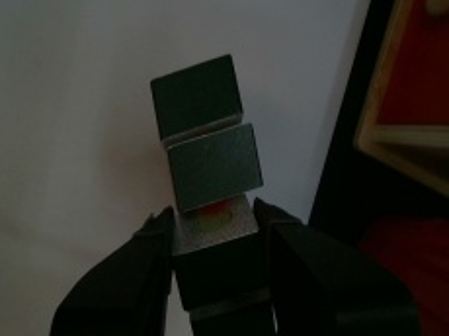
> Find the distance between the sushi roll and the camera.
The camera is 4.5 in from the sushi roll.
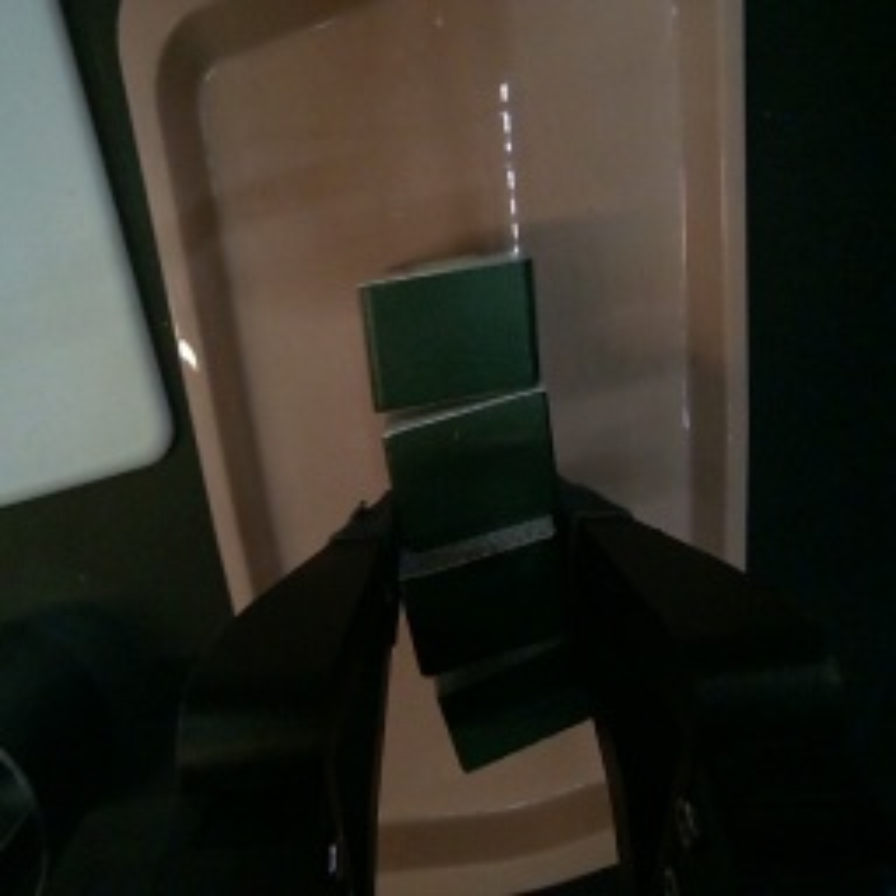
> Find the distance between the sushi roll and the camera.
The camera is 4.4 in from the sushi roll.
